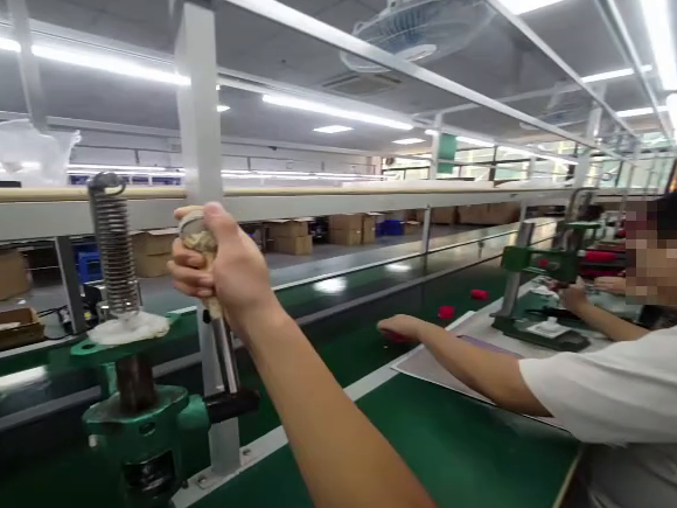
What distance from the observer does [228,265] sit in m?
0.27

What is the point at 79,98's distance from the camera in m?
1.02

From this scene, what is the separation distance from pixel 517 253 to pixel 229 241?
3.095ft

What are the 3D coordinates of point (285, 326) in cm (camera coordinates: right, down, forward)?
(-4.2, 7.6, 28.0)

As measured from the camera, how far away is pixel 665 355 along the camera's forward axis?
1.722ft

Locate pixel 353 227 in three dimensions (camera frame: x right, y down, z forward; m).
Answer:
(0.232, -0.662, 7.201)

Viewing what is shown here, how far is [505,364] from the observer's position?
69.4cm

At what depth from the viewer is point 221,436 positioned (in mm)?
460

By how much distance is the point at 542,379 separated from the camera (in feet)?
1.95

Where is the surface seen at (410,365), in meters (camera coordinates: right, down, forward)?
(0.150, 0.324, 0.828)

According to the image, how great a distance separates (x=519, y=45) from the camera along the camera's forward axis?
6.089 feet

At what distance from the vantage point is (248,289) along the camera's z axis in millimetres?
271

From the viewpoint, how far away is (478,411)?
2.252 ft
